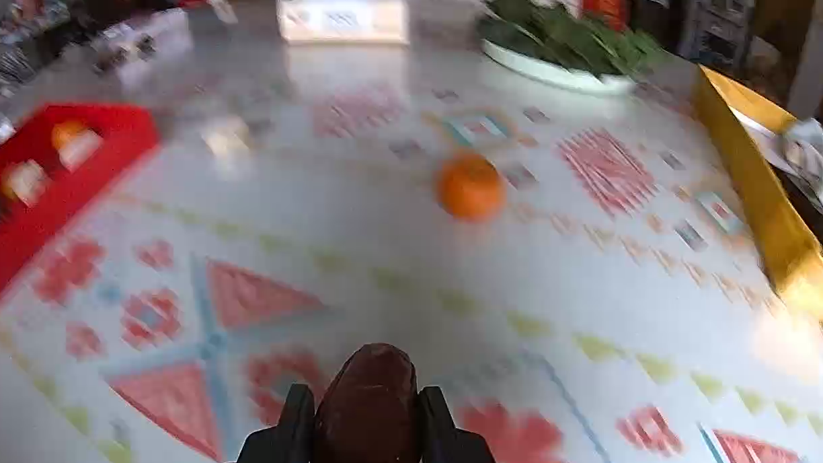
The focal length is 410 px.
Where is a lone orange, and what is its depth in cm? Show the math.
Position in the image: (469, 186)
Endpoints: (447, 159), (492, 216)
Apparent size = √((492 − 447)² + (216 − 159)²) = 73 px
Actual size ≈ 3.5 cm
Distance = focal length × actual size ÷ apparent size = 410 × 3.5 ÷ 73 = 19.7 cm
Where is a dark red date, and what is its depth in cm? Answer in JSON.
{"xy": [367, 424], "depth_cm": 9.9}
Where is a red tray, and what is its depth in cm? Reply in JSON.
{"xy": [25, 251], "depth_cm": 20.4}
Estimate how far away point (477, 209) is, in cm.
19.1
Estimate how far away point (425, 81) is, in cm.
31.4
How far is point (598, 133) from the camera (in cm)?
25.7
